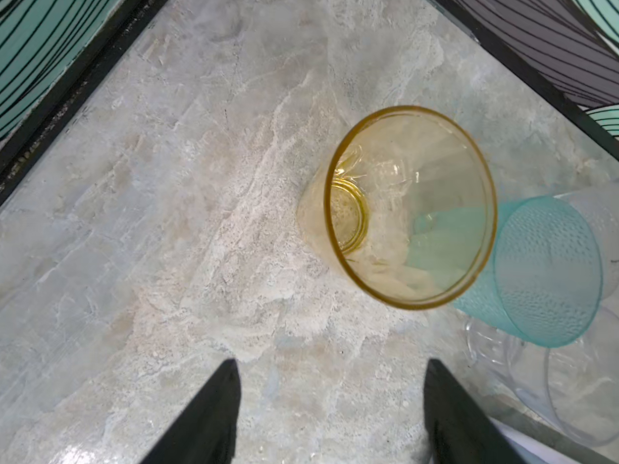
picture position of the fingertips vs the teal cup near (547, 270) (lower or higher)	Lower.
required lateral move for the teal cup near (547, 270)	Right.
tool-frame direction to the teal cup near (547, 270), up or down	Down.
